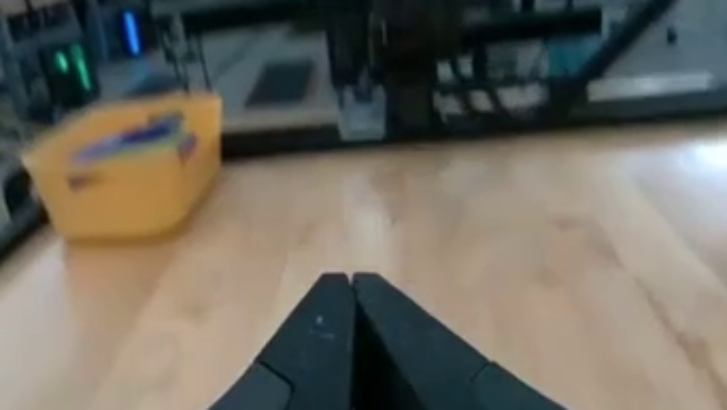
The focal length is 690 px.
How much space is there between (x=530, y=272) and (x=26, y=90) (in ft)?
15.157

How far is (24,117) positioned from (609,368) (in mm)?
4714

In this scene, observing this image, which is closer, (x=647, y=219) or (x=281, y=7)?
(x=647, y=219)

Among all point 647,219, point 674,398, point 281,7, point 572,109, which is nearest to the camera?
point 674,398

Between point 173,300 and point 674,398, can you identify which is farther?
point 173,300

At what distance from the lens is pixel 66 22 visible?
448.7cm

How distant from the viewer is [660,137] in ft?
2.306

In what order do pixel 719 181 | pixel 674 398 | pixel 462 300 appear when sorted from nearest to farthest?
1. pixel 674 398
2. pixel 462 300
3. pixel 719 181

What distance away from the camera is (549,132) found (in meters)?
0.741

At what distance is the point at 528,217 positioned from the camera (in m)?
0.559

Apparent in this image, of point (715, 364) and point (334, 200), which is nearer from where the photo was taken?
point (715, 364)

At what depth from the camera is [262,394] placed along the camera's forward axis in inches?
2.63

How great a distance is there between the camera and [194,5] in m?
1.123

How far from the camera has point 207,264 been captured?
53.1 cm

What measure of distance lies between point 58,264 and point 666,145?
560mm

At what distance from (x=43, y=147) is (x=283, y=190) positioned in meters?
0.228

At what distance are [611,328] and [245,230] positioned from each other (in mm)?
302

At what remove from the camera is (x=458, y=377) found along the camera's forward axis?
7.2cm

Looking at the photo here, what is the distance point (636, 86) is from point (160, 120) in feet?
1.769

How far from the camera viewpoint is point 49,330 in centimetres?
45.6

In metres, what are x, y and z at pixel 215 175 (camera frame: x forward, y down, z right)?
(0.713, -0.031, -0.157)

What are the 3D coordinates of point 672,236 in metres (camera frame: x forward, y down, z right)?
(0.508, 0.022, 0.213)

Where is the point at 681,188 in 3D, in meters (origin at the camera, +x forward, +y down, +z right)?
(0.585, -0.014, 0.252)
